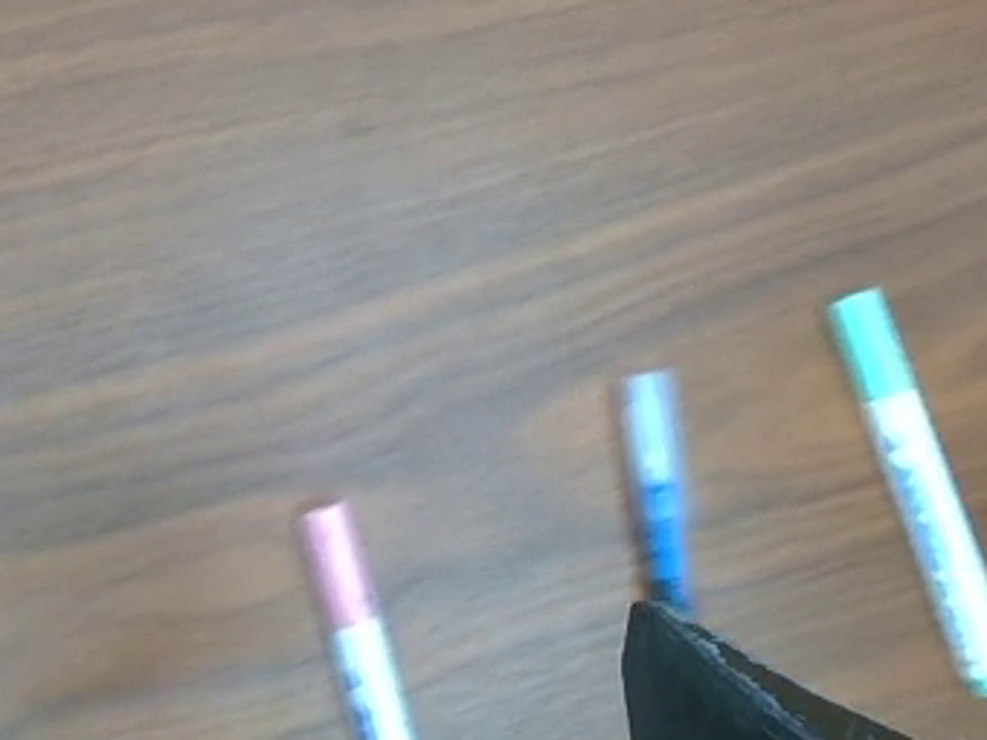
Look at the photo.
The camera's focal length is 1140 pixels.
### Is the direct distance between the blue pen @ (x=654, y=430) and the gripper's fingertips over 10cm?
Yes.

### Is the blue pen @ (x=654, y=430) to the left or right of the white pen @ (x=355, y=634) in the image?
Right.

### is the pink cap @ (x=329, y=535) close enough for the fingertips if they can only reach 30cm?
Yes.

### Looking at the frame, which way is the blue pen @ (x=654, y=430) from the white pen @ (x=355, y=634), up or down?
Up.

